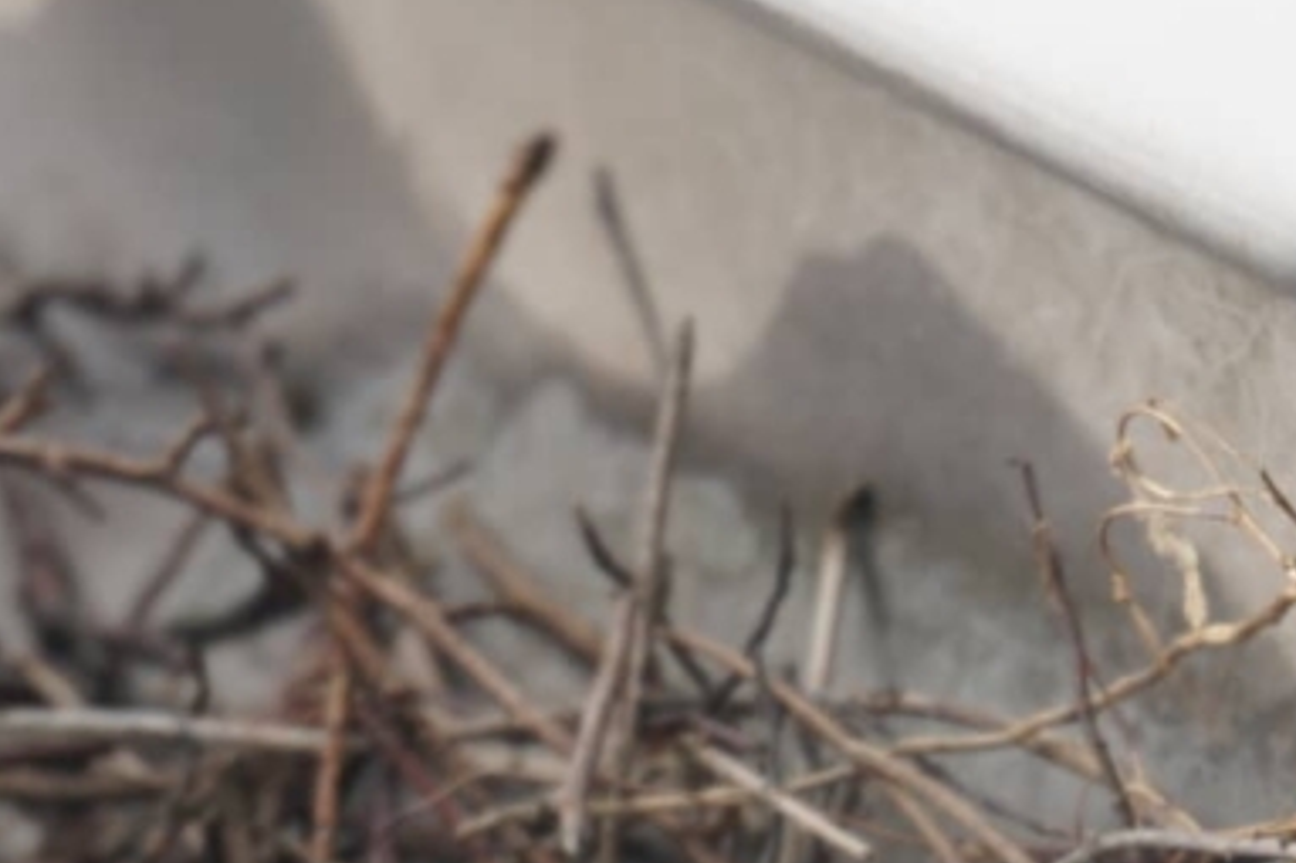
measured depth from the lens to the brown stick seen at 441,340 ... 56 cm
